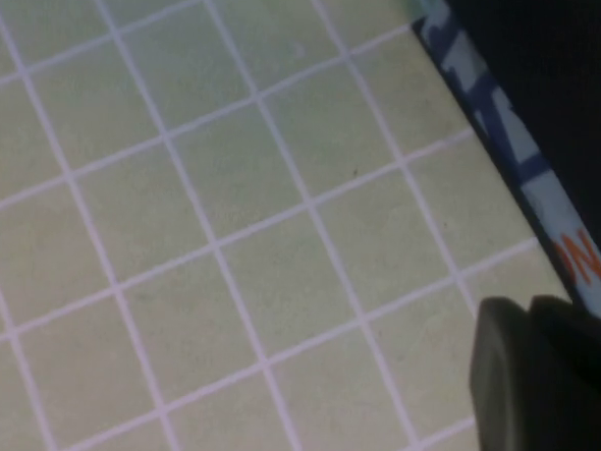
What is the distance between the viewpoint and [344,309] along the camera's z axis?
0.23 metres

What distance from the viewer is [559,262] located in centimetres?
23.8

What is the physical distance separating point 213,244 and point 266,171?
3.5 centimetres

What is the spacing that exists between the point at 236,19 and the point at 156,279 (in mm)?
110

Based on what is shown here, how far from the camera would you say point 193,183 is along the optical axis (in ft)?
0.80

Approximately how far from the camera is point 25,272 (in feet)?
0.78

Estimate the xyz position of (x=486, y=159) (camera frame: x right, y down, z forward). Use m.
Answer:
(0.072, -0.026, 0.243)

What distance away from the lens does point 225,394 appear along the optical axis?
23.1 centimetres

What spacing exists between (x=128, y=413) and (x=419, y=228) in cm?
12.9

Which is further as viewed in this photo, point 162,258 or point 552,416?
point 162,258

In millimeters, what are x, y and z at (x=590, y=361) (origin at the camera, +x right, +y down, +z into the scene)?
(44, 21, 94)

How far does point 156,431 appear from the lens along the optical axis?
22.9cm

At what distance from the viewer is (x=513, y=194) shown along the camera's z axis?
0.791 ft

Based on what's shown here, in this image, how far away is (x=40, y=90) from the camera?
9.88 inches

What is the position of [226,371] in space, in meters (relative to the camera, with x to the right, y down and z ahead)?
(-0.028, 0.055, 0.232)

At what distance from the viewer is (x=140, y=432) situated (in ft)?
0.75

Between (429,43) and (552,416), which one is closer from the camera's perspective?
(552,416)

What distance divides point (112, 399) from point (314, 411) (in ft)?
0.25

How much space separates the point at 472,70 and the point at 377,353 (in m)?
0.11

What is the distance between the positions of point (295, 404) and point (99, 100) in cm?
14.3

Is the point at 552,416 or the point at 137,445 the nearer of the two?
the point at 552,416
